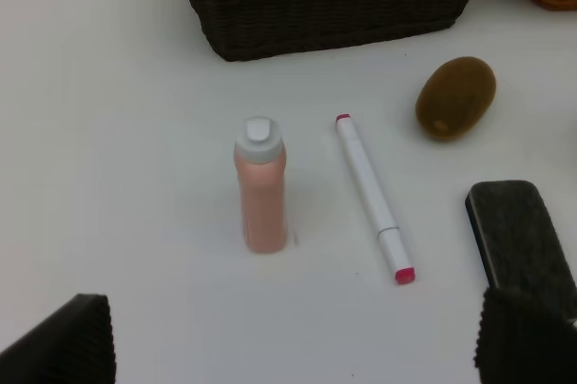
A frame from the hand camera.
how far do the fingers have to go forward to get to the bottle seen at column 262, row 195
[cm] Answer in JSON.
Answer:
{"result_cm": 23.5}
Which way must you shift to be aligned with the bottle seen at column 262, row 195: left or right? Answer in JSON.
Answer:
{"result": "left"}
